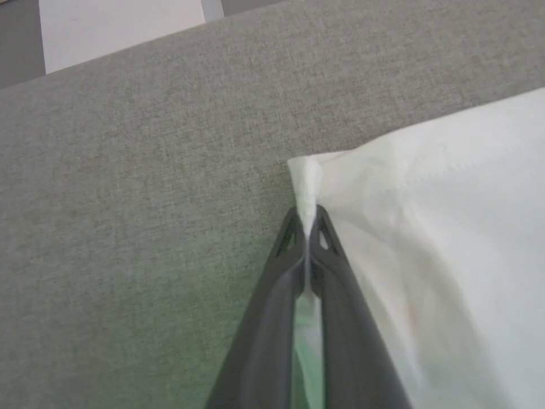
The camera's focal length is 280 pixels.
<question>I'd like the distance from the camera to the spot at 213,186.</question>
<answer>Close to 9.8 centimeters.</answer>
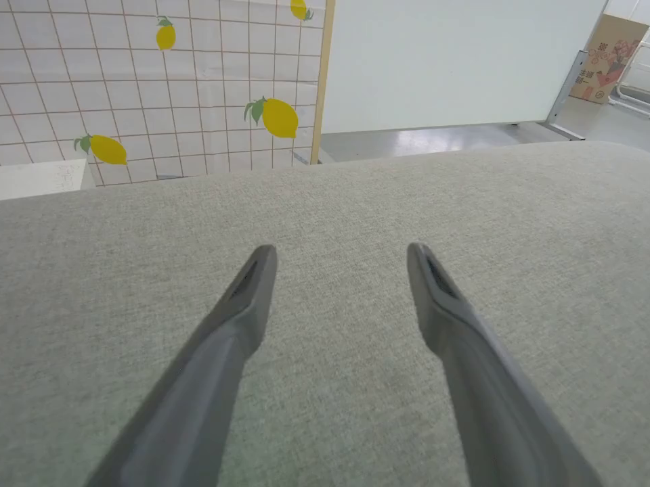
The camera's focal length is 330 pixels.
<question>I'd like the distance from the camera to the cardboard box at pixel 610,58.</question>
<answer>Close to 194.6 centimeters.</answer>
